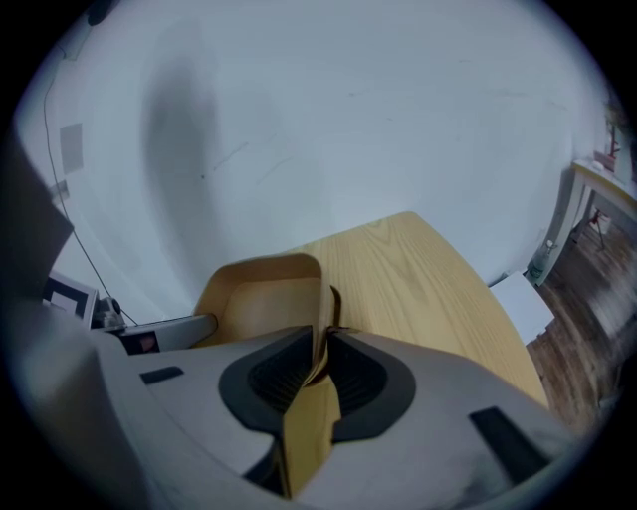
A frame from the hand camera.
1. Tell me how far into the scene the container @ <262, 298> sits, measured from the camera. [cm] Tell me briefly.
Maybe 16.2 cm.
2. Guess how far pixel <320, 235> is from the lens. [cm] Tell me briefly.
33.2 cm or so.
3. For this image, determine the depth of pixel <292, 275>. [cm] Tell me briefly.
Close to 16.2 cm.
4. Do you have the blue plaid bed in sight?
No.
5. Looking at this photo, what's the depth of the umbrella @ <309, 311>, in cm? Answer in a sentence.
The camera can't see the umbrella from here.
